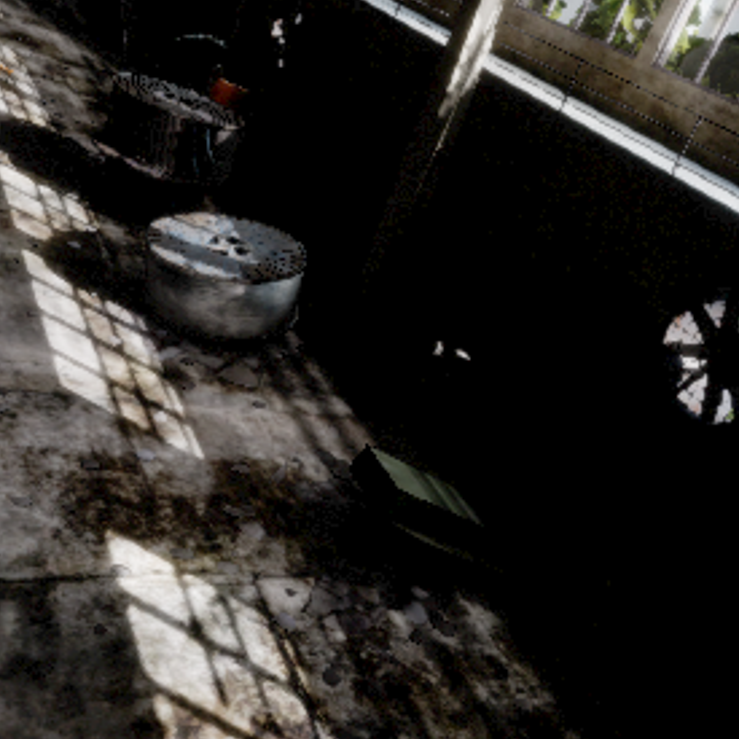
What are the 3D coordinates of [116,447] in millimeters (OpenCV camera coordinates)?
(-2475, 805, 8573)

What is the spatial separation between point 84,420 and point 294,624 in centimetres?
320

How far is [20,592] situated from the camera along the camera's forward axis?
6.50 m

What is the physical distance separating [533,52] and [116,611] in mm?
13186

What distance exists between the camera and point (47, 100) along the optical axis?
1825 centimetres

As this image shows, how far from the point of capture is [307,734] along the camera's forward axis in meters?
6.19

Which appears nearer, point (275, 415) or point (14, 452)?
point (14, 452)

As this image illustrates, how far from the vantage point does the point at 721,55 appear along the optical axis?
2950 cm

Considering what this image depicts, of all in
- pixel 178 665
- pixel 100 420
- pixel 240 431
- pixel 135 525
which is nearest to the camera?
pixel 178 665

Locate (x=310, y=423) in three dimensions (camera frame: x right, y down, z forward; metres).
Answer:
(-0.70, 0.69, 10.37)

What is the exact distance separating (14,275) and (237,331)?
279 cm

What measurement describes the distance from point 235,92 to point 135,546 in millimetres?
11368

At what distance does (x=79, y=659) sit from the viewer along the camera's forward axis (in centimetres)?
612

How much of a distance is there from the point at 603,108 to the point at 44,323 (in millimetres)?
9498

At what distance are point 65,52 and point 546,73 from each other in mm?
12883

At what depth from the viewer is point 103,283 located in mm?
11740

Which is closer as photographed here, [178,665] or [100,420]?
[178,665]

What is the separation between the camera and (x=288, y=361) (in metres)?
11.7

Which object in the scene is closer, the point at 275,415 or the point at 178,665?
the point at 178,665

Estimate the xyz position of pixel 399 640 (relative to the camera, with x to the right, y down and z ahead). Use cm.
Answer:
(27, 243, 745)

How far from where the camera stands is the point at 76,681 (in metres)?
5.95

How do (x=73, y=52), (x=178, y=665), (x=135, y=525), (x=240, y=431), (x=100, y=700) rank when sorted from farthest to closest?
1. (x=73, y=52)
2. (x=240, y=431)
3. (x=135, y=525)
4. (x=178, y=665)
5. (x=100, y=700)

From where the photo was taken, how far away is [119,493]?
796 cm
